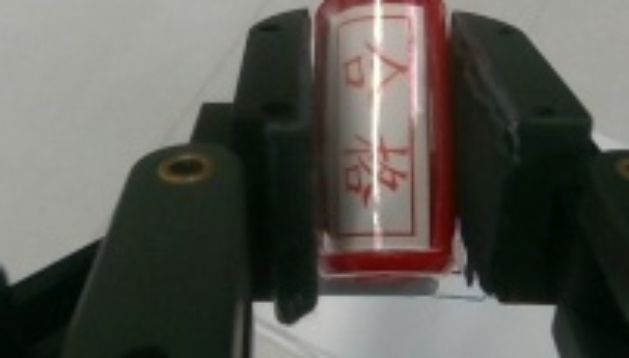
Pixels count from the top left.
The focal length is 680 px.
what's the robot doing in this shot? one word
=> Grasping
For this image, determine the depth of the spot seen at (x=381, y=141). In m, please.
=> Estimated at 0.103 meters.
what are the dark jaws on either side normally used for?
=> They're used to grip and hold objects.
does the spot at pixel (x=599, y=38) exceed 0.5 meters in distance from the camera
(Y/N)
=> N
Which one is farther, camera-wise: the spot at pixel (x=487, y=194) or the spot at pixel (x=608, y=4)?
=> My answer is the spot at pixel (x=608, y=4).
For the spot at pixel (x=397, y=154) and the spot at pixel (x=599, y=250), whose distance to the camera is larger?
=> The spot at pixel (x=397, y=154).
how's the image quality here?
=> Low resolution and a bit blurry.
